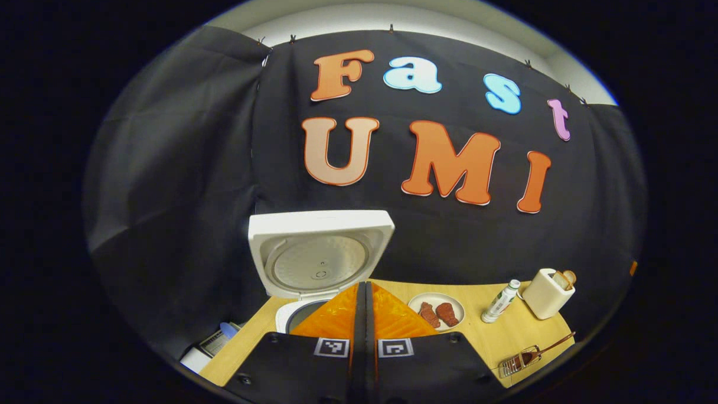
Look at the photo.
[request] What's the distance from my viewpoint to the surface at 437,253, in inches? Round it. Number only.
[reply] 28
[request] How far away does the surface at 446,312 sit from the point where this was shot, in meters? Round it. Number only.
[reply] 0.48
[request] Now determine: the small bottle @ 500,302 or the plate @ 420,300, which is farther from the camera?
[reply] plate
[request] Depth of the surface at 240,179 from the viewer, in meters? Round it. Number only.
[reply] 0.76
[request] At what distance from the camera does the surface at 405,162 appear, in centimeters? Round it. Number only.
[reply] 67
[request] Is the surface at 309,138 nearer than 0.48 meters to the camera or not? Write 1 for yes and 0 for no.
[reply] 0
